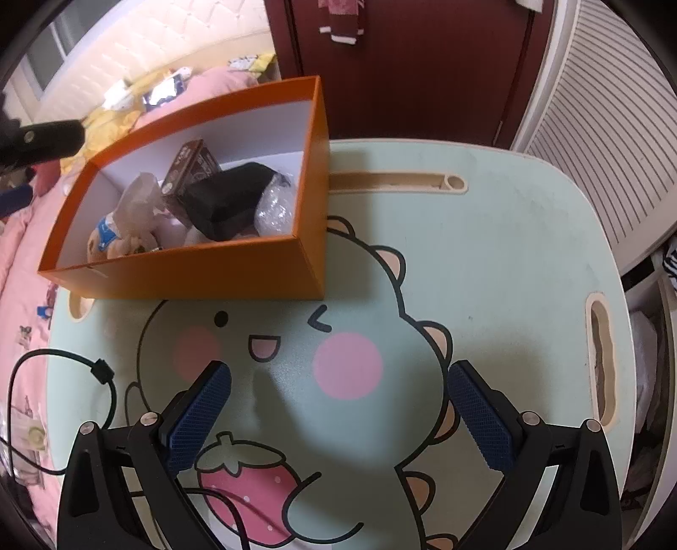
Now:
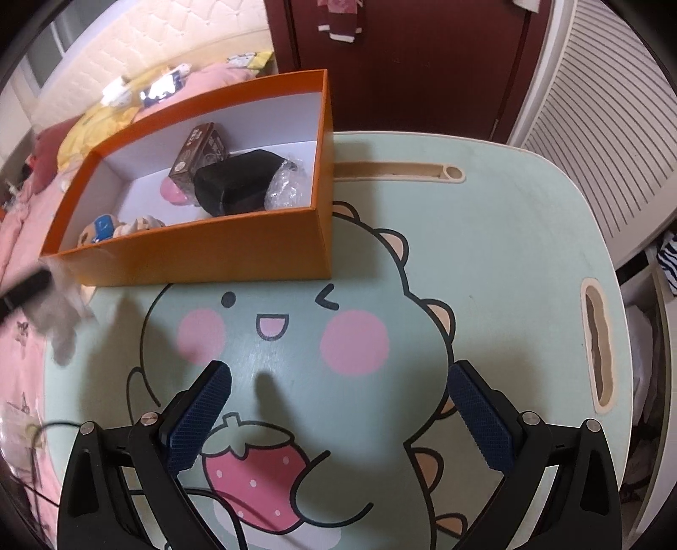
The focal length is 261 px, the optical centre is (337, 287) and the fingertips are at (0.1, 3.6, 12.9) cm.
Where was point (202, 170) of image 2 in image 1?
[191, 188]
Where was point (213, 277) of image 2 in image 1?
[206, 296]
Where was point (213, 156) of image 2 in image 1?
[203, 175]
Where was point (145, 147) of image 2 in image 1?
[140, 158]
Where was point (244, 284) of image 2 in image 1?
[237, 303]
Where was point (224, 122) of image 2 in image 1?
[218, 133]
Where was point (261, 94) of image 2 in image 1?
[254, 103]
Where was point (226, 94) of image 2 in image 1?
[219, 104]
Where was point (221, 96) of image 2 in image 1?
[214, 106]
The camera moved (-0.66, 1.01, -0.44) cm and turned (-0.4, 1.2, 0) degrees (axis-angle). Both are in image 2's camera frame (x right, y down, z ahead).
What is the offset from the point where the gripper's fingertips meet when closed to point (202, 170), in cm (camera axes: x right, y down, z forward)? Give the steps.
In image 1: (191, 188)
Lens distortion: large, but it mostly cancels out here
With the camera's turn undone = (191, 188) rotated by (0.4, -1.2, 0) degrees = (183, 185)
Shift in x = 183 - 202 = -19 px
Pixels from centre = 183 - 337 = -154 px
Depth = (focal length * move right - pixels from centre * move ahead) / shift = (261 * (-0.66) - (-154) * (-0.44)) / (-19) = (-172.26 - 67.76) / (-19) = -240.02 / (-19) = 12.6 cm
Right of the camera ~ -7.9 cm
Down from the camera ~ -6.8 cm
From the fingertips = (right, down, depth) - fingertips = (-7.9, -6.8, 12.6) - (0.1, 3.6, 12.9) = (-8.0, -10.4, -0.3) cm
Between the fingers? no
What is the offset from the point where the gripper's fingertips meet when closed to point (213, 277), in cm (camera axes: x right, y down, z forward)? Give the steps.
In image 1: (206, 296)
Lens distortion: too large to triangulate
Depth ~ 14.4 cm
Right of the camera ~ -7.4 cm
Down from the camera ~ -0.6 cm
From the fingertips = (right, down, depth) - fingertips = (-7.4, -0.6, 14.4) - (0.1, 3.6, 12.9) = (-7.5, -4.2, 1.5) cm
Between the fingers? no
